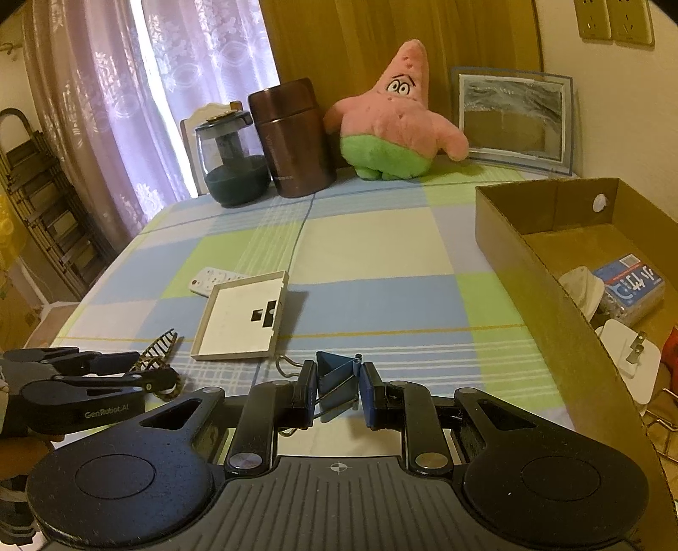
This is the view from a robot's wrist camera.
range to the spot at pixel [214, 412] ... 76 mm.
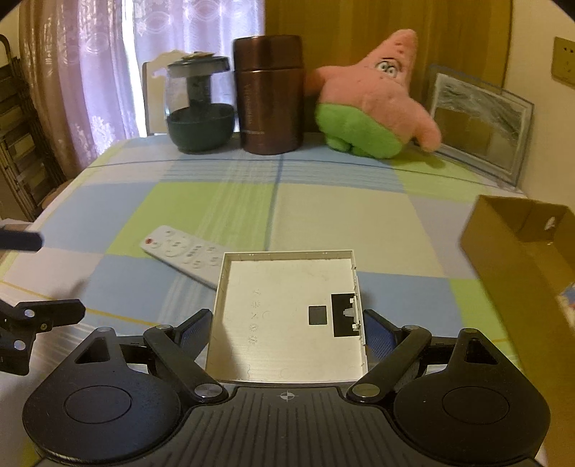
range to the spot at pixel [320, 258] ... 164 mm.
